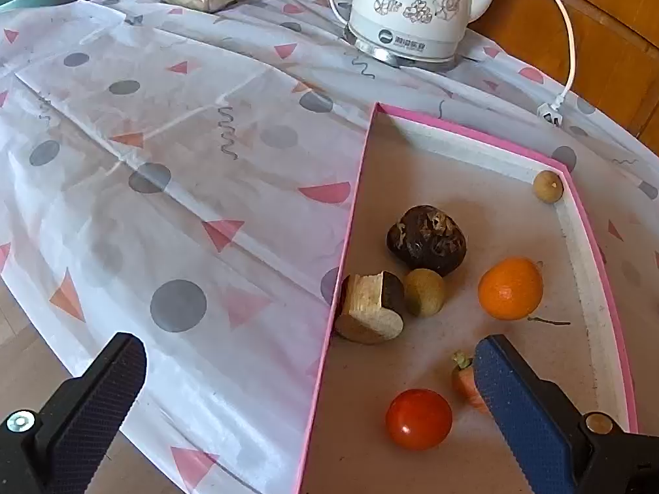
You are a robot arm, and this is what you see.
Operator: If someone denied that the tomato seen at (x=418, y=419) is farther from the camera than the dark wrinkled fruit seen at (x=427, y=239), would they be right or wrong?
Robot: right
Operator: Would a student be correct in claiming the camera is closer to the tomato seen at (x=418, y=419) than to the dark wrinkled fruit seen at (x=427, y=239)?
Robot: yes
